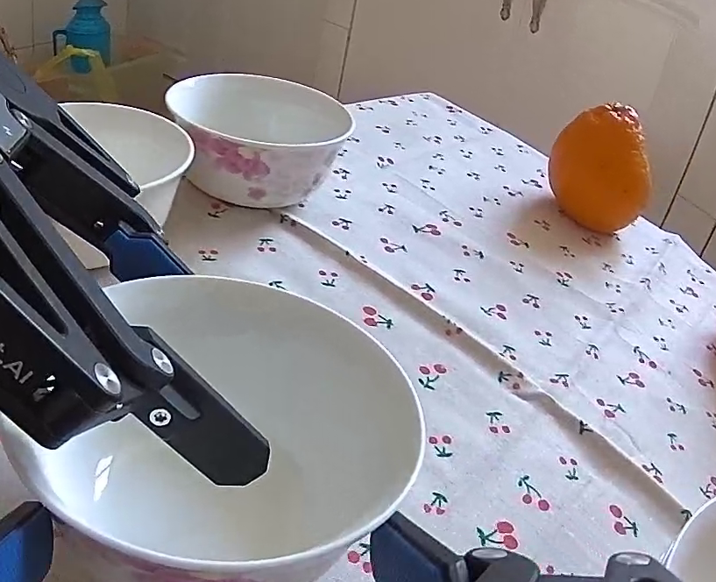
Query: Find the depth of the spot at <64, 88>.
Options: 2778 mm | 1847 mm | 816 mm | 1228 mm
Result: 1228 mm
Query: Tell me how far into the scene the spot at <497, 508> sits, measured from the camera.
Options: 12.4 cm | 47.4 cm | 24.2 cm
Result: 24.2 cm
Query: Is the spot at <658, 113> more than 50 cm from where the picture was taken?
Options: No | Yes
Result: Yes
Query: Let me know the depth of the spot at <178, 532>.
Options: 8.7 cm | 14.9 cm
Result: 14.9 cm
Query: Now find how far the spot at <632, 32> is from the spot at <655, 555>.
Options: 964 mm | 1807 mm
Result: 964 mm
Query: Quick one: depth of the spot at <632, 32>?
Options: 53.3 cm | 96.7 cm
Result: 96.7 cm
